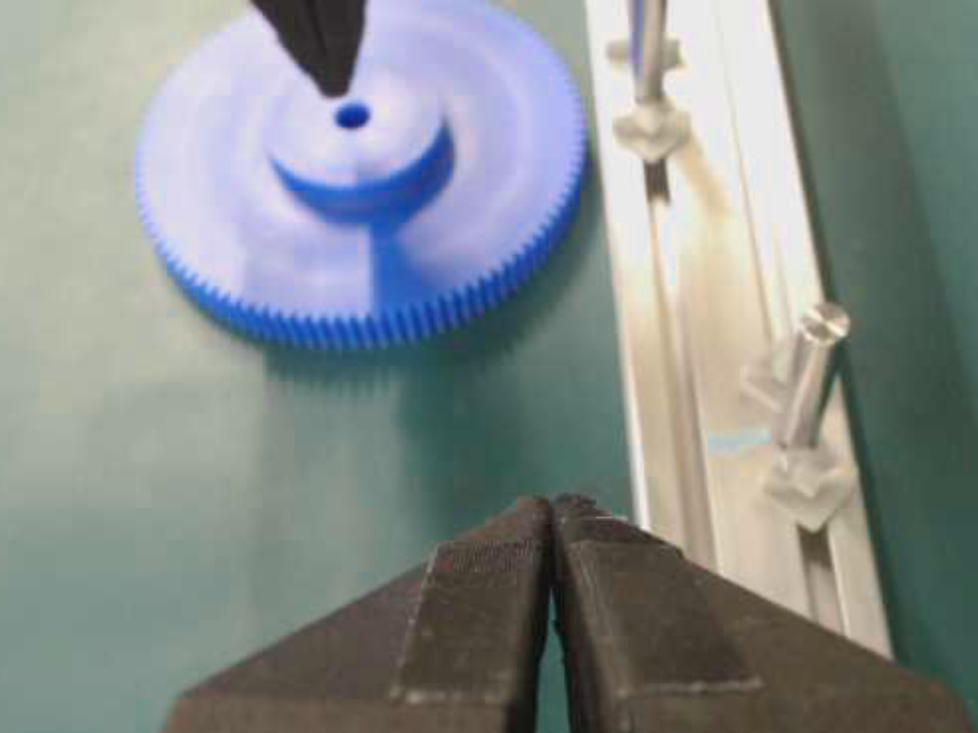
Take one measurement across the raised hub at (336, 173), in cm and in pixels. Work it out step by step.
Physical size ~ 14.6 cm
Endpoints: (136, 173), (579, 173)
Apparent size = 579 - 136 = 443 px
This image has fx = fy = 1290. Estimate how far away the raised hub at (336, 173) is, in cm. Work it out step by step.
Distance = focal length * physical size / apparent size = 1290 * 14.6 / 443 = 42.5 cm
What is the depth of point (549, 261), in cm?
41.1
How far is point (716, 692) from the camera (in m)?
0.10
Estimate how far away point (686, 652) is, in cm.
10.4
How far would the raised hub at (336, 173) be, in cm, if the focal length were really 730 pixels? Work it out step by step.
Distance = focal length * physical size / apparent size = 730 * 14.6 / 443 = 24.1 cm
